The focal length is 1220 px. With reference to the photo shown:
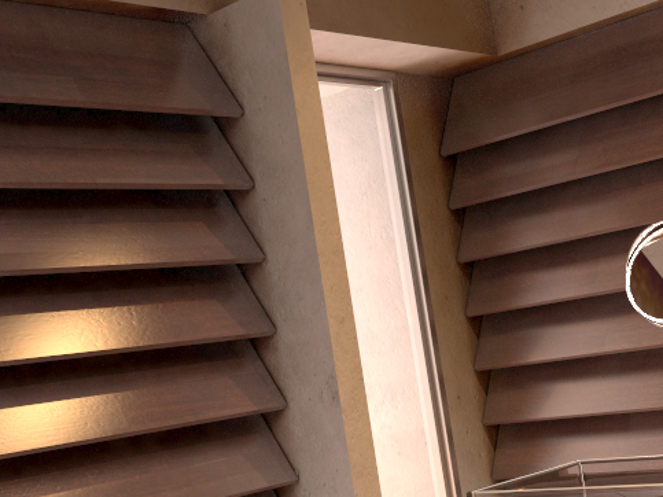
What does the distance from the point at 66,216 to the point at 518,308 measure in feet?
6.18

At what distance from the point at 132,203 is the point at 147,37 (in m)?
0.47

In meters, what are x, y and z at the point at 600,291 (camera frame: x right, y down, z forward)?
(0.85, 0.14, 3.93)

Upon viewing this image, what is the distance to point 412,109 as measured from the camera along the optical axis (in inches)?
168

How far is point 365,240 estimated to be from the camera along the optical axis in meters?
3.99

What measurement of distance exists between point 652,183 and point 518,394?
841mm

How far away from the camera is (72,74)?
9.17 feet

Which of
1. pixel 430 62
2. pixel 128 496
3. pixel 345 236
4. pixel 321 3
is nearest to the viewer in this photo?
pixel 128 496

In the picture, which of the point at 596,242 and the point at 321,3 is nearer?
the point at 321,3

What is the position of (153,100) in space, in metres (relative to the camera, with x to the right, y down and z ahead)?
(-0.43, -0.35, 2.92)

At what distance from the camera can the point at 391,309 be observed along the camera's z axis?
4.03 m

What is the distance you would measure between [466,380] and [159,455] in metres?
1.64

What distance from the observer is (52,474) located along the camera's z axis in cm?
259

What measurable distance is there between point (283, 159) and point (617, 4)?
1459 mm

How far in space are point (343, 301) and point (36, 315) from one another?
0.80m

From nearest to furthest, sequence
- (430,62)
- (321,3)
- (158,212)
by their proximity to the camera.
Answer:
1. (158,212)
2. (321,3)
3. (430,62)

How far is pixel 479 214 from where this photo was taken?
432 centimetres

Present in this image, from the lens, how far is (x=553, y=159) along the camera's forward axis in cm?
408

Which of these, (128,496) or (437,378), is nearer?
(128,496)

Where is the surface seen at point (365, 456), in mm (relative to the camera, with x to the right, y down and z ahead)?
(84, 513, 3000)

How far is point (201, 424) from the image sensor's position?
2972 mm

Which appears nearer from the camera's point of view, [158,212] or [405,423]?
[158,212]

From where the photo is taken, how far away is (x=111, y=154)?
9.33ft
